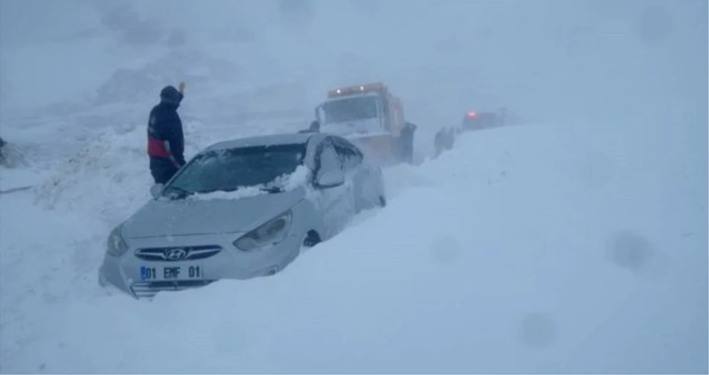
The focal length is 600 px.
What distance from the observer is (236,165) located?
6.30 m

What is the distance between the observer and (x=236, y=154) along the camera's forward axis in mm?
6504

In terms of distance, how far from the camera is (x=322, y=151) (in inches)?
259

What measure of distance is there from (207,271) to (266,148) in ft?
6.81

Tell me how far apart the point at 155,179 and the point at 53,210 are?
227 cm

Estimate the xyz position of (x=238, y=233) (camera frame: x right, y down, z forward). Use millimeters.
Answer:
(-935, 373, 4871)

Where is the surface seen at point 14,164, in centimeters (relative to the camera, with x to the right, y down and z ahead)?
(-846, -57, 1497)

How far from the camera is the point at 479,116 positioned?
29891mm

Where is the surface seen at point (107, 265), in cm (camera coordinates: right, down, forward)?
(-210, 67, 513)

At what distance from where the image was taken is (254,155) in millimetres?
6414

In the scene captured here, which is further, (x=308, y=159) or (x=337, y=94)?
(x=337, y=94)

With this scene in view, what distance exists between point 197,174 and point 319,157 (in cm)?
130

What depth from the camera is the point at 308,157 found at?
20.4 feet

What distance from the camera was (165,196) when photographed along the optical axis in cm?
602

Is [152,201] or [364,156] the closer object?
[152,201]

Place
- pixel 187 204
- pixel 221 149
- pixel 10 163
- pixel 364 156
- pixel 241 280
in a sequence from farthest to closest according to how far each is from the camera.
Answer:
1. pixel 10 163
2. pixel 364 156
3. pixel 221 149
4. pixel 187 204
5. pixel 241 280

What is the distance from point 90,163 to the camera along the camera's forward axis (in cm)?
955

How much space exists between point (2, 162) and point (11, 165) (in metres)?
0.23

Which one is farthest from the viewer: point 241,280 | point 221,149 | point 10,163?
point 10,163

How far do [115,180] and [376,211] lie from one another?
166 inches

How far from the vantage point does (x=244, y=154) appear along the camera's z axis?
6.47 m

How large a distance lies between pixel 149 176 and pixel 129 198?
0.54 metres
